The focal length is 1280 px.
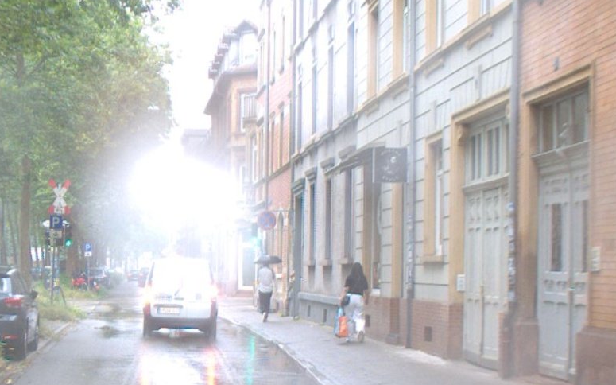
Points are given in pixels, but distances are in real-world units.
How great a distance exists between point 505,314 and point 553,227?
1382 millimetres

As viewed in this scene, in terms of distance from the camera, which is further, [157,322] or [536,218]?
[157,322]

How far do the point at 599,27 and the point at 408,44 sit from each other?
1074 centimetres

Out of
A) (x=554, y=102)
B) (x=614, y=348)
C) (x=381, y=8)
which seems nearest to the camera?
(x=614, y=348)

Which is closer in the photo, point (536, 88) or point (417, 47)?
point (536, 88)

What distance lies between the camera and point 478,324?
66.0 ft

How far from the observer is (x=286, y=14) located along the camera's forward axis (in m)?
44.8

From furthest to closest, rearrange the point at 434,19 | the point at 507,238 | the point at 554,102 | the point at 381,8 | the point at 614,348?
the point at 381,8 > the point at 434,19 > the point at 507,238 > the point at 554,102 > the point at 614,348

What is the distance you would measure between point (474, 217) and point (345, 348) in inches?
213

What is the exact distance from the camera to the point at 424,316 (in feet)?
73.2

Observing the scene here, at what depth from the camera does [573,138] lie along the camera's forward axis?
52.2 ft

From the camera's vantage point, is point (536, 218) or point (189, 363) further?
point (189, 363)

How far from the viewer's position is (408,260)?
25.2 m

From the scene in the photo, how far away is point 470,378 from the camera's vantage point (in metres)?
17.3

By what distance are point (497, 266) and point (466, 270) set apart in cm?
150

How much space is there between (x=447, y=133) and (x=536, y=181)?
453 centimetres

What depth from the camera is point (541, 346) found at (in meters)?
16.8

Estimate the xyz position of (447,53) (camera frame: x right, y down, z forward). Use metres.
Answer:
(2.26, -2.15, 21.45)

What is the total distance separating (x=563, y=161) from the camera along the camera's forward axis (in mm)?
16262

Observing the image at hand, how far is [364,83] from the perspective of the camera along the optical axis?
2917cm

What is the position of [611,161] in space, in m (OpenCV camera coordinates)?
(3.24, -0.30, 14.23)

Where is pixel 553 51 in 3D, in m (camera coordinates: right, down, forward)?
(2.98, -1.63, 16.21)

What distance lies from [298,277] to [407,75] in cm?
1486
